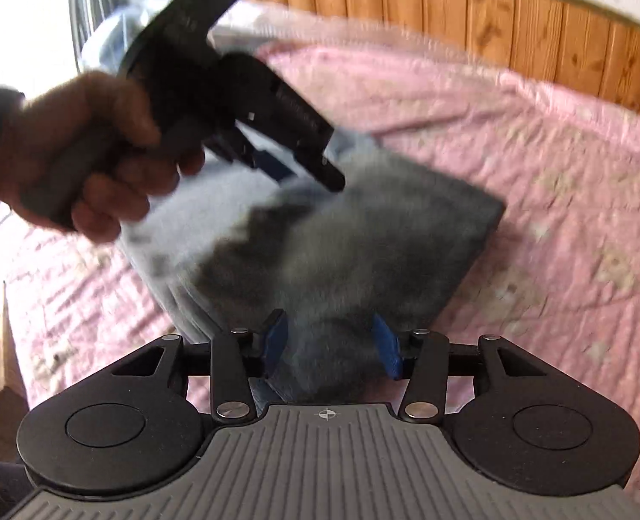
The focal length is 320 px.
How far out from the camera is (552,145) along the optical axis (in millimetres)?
352

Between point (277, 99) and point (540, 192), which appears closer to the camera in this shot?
point (277, 99)

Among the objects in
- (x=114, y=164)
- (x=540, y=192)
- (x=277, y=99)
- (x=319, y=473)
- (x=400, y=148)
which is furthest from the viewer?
(x=400, y=148)

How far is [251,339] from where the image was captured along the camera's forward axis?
0.322 ft

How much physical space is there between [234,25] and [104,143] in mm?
705

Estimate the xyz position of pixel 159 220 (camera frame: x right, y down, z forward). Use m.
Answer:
(-0.173, -0.041, 0.310)

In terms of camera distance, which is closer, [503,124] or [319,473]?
[319,473]

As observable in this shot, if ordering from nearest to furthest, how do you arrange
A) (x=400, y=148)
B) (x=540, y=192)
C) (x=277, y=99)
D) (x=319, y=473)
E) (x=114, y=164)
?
(x=319, y=473), (x=114, y=164), (x=277, y=99), (x=540, y=192), (x=400, y=148)

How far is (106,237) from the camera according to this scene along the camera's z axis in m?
0.150

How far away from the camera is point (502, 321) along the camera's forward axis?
0.642ft

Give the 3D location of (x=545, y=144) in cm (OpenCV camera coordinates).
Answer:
(32.8, -16.8, 35.5)

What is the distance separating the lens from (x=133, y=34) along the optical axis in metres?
0.668

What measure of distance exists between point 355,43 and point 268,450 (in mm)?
693

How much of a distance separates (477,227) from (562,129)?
1.193 feet

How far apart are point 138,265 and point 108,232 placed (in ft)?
0.416

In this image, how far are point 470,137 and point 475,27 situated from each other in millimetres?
270

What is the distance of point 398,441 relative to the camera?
5.1 centimetres

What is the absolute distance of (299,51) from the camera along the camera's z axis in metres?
0.675

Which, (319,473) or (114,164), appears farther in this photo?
(114,164)

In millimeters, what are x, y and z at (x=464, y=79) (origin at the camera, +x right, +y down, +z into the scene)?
(268, -338, 481)

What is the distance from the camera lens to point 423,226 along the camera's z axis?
223 mm

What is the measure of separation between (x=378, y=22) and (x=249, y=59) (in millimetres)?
561

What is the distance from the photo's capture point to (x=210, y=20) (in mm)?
139
